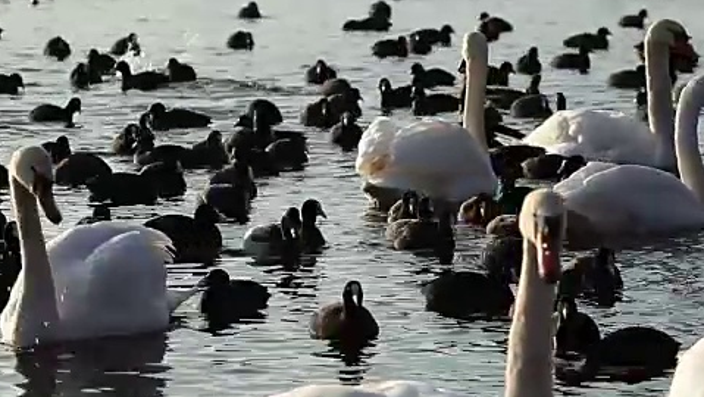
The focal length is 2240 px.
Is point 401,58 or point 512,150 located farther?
point 401,58

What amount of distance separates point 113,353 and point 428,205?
481cm

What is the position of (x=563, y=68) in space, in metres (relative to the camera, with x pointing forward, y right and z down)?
(32.15, 3.04, -1.87)

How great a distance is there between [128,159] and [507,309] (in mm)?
8600

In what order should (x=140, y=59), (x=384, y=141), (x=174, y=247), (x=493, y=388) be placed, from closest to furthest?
(x=493, y=388) < (x=174, y=247) < (x=384, y=141) < (x=140, y=59)

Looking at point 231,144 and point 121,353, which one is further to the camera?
point 231,144

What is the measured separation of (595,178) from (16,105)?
1109 cm

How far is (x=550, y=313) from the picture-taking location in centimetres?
856

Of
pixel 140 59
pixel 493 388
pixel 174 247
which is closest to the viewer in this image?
pixel 493 388

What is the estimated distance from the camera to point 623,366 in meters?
12.3

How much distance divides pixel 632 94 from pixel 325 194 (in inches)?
405

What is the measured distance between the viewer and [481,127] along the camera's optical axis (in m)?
20.7

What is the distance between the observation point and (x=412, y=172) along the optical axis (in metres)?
19.1

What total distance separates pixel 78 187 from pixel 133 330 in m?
6.49

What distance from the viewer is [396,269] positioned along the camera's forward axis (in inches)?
619

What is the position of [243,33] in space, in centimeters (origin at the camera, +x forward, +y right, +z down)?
(3497, -170, -258)

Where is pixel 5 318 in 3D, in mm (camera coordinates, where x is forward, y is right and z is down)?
(13282, -2059, 711)

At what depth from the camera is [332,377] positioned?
12198 mm

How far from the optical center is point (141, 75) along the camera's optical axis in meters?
29.3

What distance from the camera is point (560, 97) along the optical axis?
1052 inches

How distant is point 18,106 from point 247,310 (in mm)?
13371

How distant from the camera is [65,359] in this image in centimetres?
1284
